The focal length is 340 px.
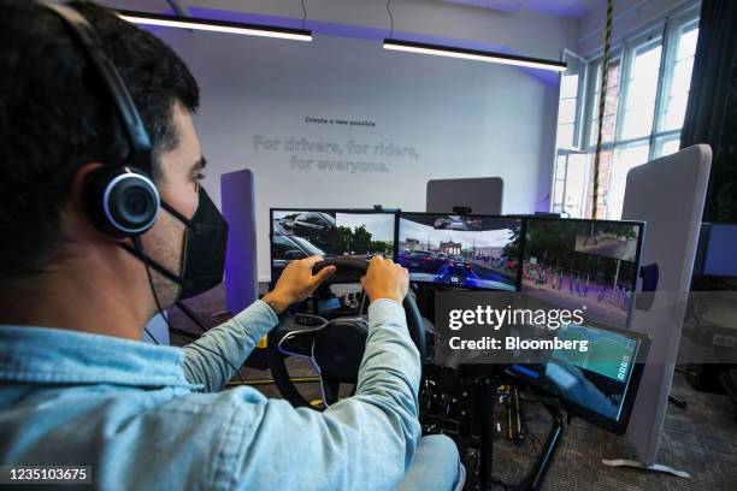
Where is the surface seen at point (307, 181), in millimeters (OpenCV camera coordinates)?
(-871, -923, 4914)

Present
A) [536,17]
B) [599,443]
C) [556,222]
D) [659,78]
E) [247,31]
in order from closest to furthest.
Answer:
[556,222], [599,443], [247,31], [659,78], [536,17]

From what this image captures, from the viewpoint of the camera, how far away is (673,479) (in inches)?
60.5

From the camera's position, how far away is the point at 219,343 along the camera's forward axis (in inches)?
30.6

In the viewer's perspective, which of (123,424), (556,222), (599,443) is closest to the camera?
(123,424)

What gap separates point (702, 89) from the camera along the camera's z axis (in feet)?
11.2

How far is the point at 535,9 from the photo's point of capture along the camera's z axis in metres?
4.99

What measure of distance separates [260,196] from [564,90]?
4945 millimetres

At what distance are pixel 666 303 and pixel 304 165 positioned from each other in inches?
169

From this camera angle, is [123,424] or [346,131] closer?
[123,424]

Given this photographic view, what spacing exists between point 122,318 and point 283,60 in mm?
5056

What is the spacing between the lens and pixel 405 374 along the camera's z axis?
0.48 m

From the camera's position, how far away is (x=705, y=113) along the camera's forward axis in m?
3.41

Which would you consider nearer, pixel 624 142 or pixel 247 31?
pixel 247 31

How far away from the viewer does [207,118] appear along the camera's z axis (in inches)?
179

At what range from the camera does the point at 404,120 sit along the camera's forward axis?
5102 millimetres

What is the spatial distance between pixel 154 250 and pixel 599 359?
1.23 metres

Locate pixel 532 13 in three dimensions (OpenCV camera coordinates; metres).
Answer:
(2.41, -3.40, 5.04)

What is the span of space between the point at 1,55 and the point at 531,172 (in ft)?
20.7

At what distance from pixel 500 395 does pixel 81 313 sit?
216cm

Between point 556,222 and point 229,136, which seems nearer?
point 556,222

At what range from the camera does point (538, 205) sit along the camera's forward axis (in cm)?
586

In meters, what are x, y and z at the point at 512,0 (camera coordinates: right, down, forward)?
(1.92, -3.26, 4.57)
